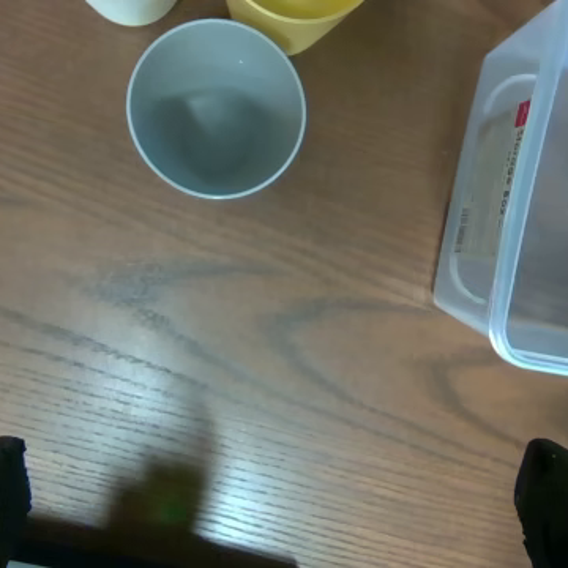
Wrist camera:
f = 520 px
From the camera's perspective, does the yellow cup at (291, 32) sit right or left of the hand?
Right.
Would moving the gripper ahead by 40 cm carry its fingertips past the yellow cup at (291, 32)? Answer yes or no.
Yes.
